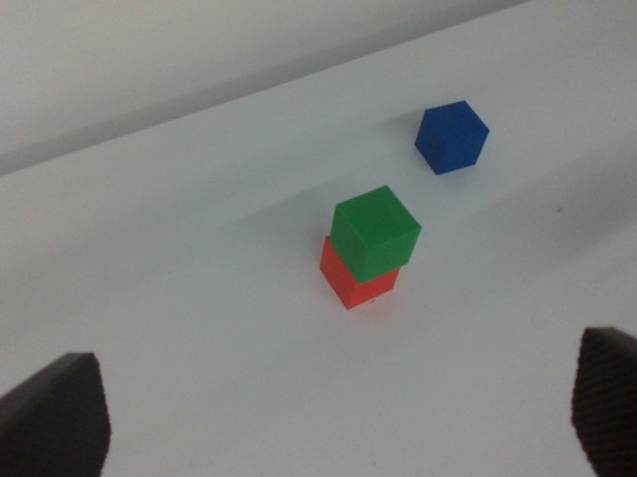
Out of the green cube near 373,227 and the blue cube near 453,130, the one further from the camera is the blue cube.
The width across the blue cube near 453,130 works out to 7.6 centimetres.
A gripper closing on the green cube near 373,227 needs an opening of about 6.9 centimetres.
